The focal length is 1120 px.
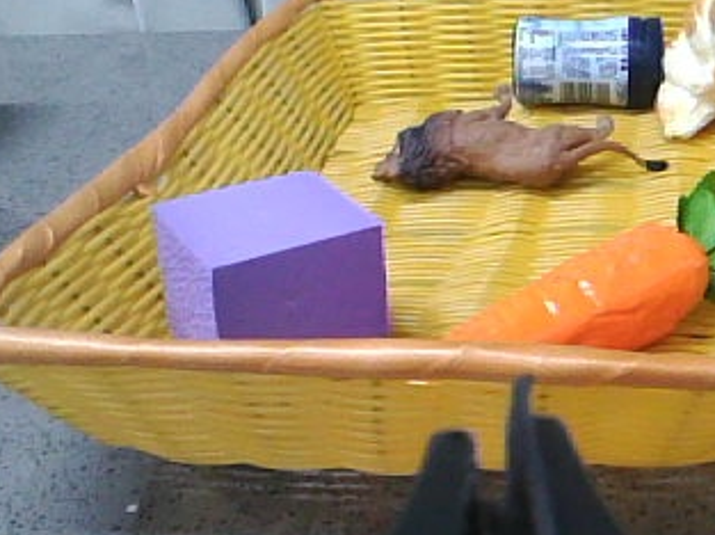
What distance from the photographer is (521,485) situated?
0.322 ft

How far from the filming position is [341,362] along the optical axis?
11.68 inches

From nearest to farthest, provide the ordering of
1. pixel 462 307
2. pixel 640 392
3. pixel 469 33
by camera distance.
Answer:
1. pixel 640 392
2. pixel 462 307
3. pixel 469 33

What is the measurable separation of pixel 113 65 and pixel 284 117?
0.264 meters

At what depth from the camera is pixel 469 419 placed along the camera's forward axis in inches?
12.25

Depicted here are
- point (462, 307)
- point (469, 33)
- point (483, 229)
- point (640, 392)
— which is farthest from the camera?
point (469, 33)

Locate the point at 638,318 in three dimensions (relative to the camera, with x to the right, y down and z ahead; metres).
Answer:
(0.091, 0.017, 0.360)

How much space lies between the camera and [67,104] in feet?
2.392

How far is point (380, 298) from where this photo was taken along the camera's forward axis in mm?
364

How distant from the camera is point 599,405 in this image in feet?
0.977

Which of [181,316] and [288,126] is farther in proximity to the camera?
[288,126]

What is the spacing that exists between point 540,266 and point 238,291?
169 millimetres

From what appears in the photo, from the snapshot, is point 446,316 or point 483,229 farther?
point 483,229

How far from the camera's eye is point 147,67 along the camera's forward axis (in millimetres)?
774

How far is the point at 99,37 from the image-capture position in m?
0.845

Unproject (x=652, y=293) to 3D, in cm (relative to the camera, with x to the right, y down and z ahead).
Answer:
(9.7, 0.9, 36.3)

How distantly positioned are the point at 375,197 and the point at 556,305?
0.650ft

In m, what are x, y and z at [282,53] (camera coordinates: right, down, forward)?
(-0.038, -0.110, 0.579)

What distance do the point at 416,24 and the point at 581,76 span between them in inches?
3.95

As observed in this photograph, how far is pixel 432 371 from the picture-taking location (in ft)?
0.960

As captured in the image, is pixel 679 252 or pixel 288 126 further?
pixel 288 126

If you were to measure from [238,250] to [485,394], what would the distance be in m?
0.091

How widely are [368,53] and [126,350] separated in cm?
35.9
